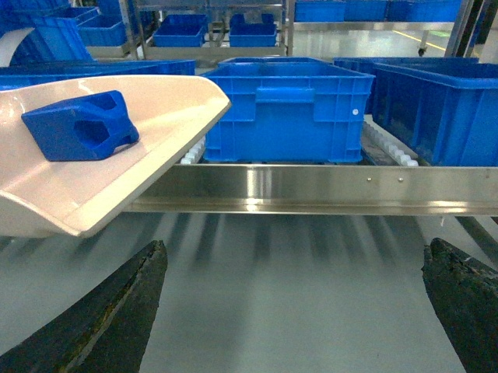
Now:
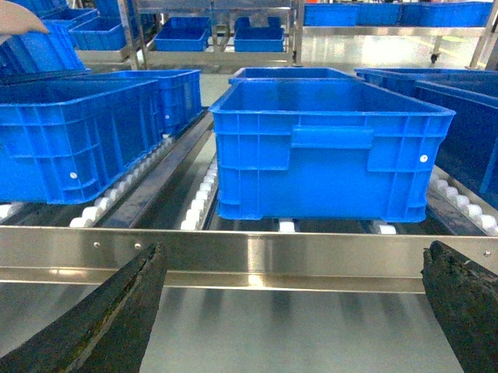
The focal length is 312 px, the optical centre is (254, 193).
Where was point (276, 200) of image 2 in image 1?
[248, 145]
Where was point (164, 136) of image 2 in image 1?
hidden
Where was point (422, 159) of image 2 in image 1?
[354, 112]
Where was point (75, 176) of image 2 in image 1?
hidden
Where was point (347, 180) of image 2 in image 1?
[299, 129]
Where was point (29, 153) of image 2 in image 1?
hidden
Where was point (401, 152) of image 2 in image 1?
[338, 106]
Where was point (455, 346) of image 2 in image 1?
on the gripper
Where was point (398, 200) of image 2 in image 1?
[339, 144]
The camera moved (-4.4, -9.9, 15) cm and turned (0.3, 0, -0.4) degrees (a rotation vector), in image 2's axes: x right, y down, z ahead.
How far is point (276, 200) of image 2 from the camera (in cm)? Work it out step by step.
Match in image 1: (248, 145)
Lens distortion: small
Without the rotation = (248, 145) rotated by (-0.3, 0, 0.4) degrees = (248, 147)
Disparity in y = 147 − 200 = -53 px
Pixels from centre = 147 − 193 = -46 px
Depth = (focal length × move down − pixels from centre × move ahead) / disparity = (312 × (-9.9) − (-46) × 15) / (-53) = (-3088.8 − (-690)) / (-53) = -2398.8 / (-53) = 45.3 cm
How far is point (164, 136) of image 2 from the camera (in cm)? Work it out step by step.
Match in image 1: hidden, so can't triangulate
Estimated depth ≈ 88.9 cm
